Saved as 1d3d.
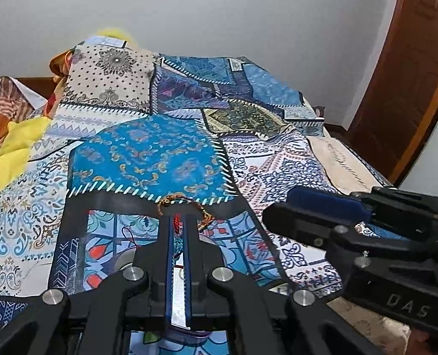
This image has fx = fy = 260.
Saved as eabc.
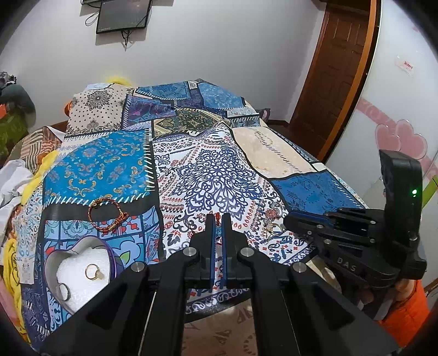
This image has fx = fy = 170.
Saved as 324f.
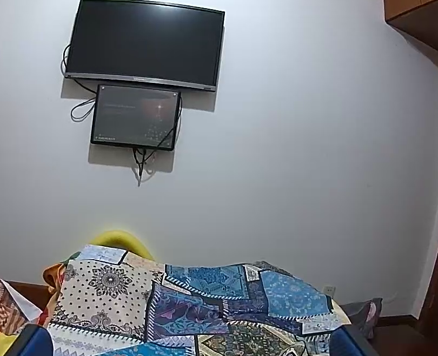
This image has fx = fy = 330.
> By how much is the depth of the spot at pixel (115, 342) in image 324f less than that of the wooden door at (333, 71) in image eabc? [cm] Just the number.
63.2
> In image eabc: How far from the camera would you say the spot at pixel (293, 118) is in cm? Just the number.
205.5
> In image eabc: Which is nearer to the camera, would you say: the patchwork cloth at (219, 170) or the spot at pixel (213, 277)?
spot at pixel (213, 277)
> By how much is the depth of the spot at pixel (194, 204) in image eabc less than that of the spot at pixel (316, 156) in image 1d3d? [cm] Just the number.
25.8
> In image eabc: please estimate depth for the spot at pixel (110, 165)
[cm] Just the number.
25.1
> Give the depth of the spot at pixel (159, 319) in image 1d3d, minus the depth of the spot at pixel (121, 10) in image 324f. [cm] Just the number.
-139.8
